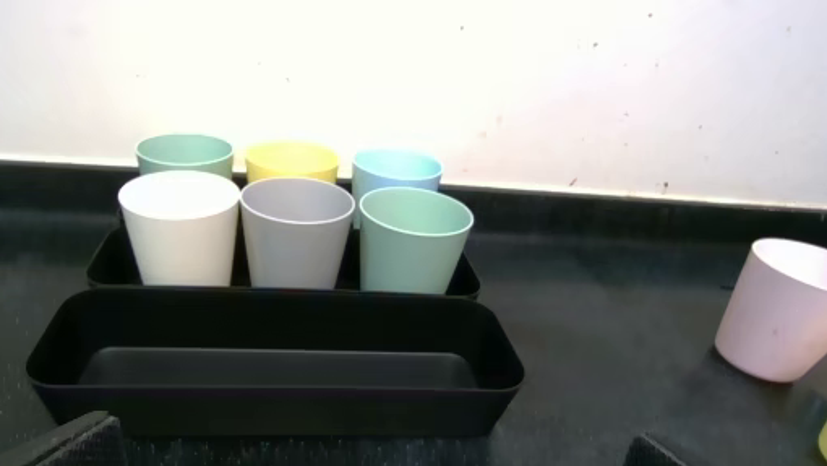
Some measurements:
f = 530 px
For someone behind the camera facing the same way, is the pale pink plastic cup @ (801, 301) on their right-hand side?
yes

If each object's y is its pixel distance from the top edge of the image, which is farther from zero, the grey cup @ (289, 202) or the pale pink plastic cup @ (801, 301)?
the pale pink plastic cup

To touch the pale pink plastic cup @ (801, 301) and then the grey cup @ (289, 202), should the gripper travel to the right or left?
left

